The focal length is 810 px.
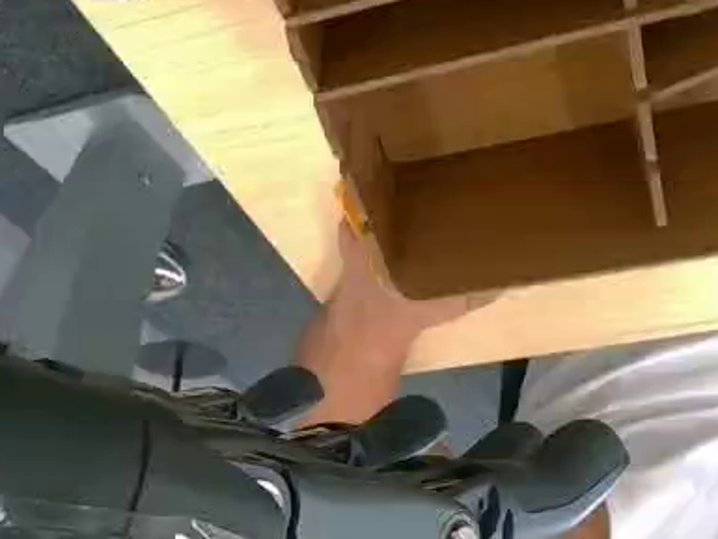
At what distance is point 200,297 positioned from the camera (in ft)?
7.19

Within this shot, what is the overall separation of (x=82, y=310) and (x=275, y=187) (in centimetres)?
97.1

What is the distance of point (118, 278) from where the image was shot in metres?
1.44

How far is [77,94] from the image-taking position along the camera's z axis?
150.0 cm

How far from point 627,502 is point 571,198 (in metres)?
0.51

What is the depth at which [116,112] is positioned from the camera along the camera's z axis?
1490 mm

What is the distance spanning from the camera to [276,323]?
2344 millimetres

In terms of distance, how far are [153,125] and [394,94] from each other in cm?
130.3

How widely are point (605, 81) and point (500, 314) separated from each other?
13.62 inches

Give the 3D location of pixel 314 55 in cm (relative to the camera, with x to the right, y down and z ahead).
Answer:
(-1.4, -6.8, 25.4)

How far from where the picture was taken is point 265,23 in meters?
0.36

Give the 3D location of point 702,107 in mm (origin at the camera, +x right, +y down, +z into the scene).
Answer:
(128, -60, 293)

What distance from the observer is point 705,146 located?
0.28 metres

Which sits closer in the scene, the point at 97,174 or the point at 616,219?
the point at 616,219

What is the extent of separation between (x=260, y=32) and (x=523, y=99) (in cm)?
13.6

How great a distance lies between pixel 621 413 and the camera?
0.77 meters

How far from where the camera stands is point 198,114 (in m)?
0.41

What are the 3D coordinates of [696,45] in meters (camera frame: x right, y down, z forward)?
(0.104, -0.069, 0.242)

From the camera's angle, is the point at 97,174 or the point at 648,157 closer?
the point at 648,157

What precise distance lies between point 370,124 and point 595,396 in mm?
560

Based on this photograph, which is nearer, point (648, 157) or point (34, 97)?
point (648, 157)
